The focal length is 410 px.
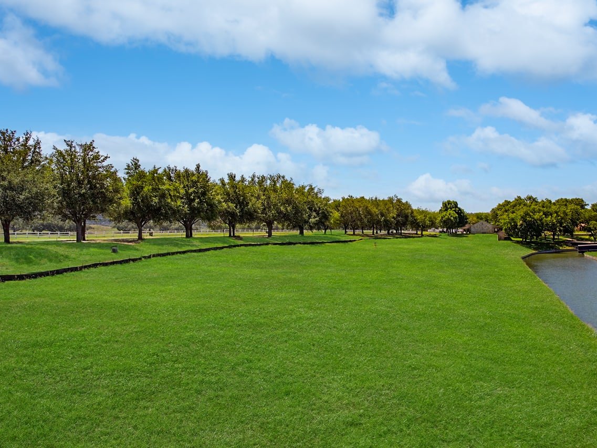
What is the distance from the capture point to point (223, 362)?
48.6 ft

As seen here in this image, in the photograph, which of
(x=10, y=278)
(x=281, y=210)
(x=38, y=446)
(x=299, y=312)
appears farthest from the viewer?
(x=281, y=210)

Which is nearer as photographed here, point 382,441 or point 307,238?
point 382,441

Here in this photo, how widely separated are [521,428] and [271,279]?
803 inches

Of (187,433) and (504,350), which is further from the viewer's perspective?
(504,350)

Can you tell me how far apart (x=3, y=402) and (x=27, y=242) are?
114 ft

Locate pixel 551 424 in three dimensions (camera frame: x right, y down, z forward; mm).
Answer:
(7497, 5927, 11946)

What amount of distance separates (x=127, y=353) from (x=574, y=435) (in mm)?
14716

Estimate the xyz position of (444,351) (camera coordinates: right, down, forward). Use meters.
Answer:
(6.03, 5.23, 16.63)

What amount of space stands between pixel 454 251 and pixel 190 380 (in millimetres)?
55791

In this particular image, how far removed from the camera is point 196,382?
13455 millimetres

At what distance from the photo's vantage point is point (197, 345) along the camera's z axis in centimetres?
1610

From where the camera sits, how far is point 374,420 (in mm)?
11773

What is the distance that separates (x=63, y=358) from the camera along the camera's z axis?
47.6 feet

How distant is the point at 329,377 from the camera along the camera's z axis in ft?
46.1

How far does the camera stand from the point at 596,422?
1212 centimetres

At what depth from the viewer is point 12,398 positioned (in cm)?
1214

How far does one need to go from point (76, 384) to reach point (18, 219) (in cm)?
3285

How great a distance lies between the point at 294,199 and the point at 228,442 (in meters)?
68.8

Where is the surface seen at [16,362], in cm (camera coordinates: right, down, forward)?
(-965, 473, 1400)

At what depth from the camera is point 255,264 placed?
3870cm

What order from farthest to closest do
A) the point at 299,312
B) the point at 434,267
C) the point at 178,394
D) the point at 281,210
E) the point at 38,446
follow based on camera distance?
the point at 281,210 > the point at 434,267 > the point at 299,312 > the point at 178,394 > the point at 38,446

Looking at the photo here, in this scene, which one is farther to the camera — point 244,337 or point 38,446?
point 244,337
